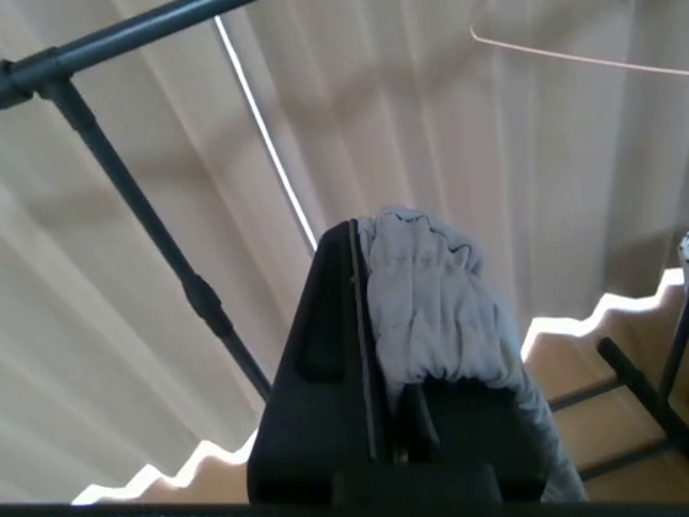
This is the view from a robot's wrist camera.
Do you think the spot at x=616, y=431 or the spot at x=179, y=60 is closer to the camera?
Options: the spot at x=179, y=60 | the spot at x=616, y=431
the spot at x=179, y=60
How far from the camera would you say the spot at x=670, y=329 is?
Options: 775mm | 1197mm
1197mm
Please report the distance between the lens and the spot at x=83, y=490.
Options: 1266mm | 755mm
1266mm
I want the depth gap: how far behind the spot at x=56, y=31 is the spot at x=600, y=487?
Options: 201mm | 94mm | 431mm | 924mm
431mm
Could you estimate how far the spot at x=366, y=41 is from the camera?
Options: 680mm | 2980mm | 1112mm | 1821mm
680mm
